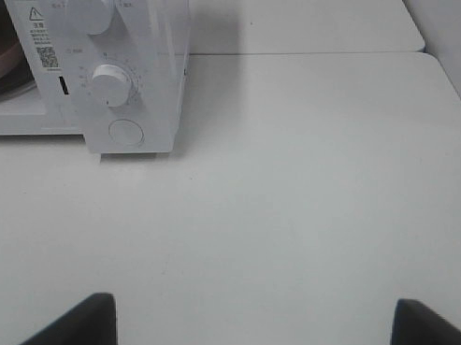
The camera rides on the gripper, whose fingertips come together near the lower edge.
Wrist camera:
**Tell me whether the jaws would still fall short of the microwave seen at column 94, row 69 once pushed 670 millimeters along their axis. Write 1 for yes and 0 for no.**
0

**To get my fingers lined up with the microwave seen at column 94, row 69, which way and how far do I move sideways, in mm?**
For the microwave seen at column 94, row 69: 145 millimeters to the left.

